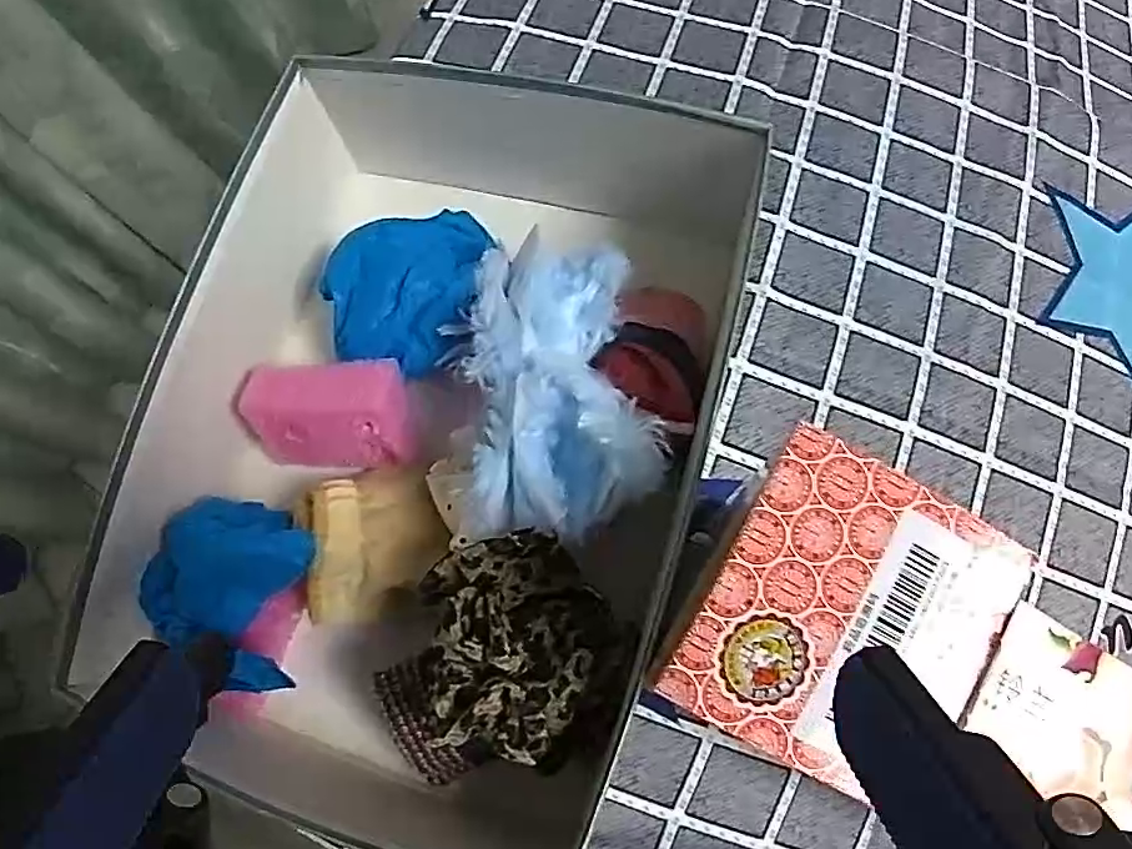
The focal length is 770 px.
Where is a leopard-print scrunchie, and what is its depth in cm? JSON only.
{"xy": [517, 636], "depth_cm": 24.7}
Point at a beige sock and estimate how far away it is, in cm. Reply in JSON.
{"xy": [367, 536], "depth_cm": 29.4}
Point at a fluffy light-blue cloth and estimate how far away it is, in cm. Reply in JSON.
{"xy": [554, 411], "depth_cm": 25.3}
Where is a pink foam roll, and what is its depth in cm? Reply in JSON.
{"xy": [330, 416], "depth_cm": 30.1}
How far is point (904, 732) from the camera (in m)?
0.081
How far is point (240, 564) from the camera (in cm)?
27.1
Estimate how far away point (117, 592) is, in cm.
26.8
